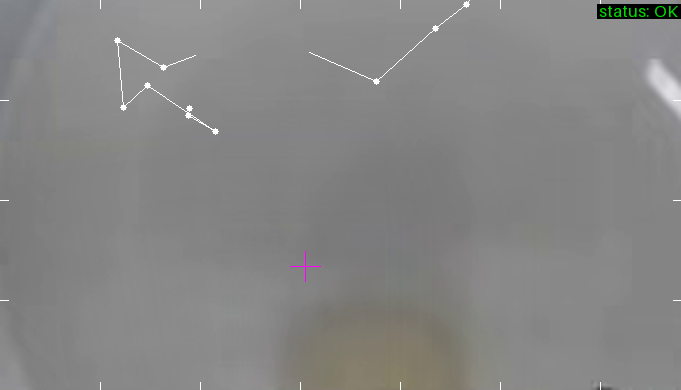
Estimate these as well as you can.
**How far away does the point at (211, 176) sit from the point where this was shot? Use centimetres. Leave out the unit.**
33.6

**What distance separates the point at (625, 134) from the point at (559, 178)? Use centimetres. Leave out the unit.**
3.8

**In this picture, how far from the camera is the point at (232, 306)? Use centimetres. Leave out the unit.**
33.8

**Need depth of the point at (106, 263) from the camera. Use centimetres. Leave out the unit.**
32.7

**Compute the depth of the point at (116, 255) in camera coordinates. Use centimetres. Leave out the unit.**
32.7

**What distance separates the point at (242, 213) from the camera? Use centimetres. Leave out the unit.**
34.0

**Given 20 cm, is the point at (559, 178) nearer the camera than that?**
nope

